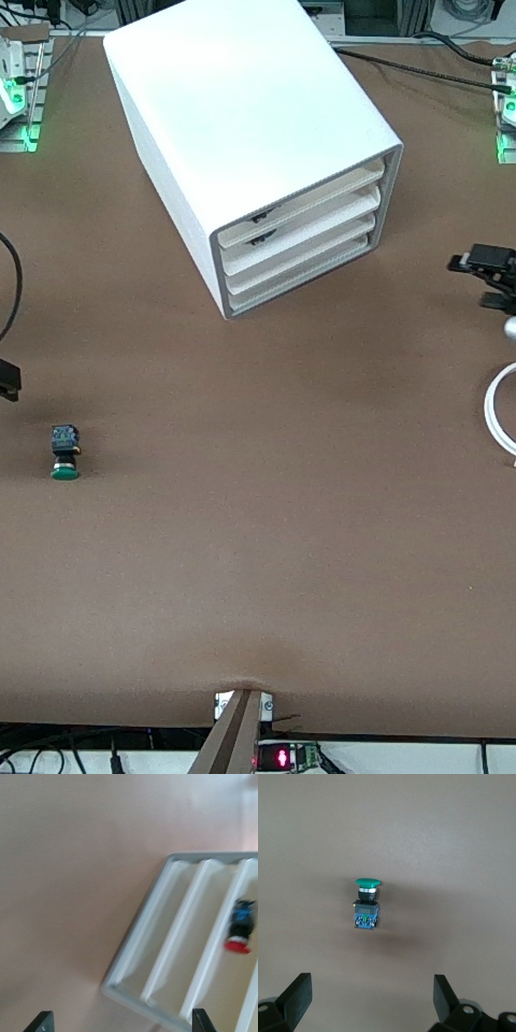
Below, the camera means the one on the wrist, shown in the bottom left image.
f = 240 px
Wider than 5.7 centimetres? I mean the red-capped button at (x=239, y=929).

no

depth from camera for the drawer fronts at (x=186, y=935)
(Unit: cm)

37.9

